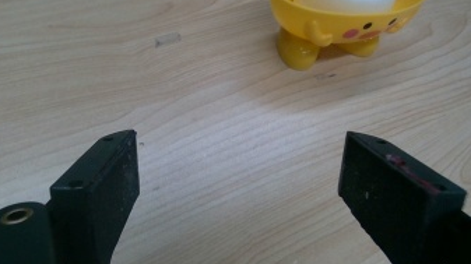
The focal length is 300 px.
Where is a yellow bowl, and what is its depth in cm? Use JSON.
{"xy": [315, 28], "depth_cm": 19.4}
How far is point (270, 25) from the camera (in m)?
0.257
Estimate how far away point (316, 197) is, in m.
0.182
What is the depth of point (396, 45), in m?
0.264
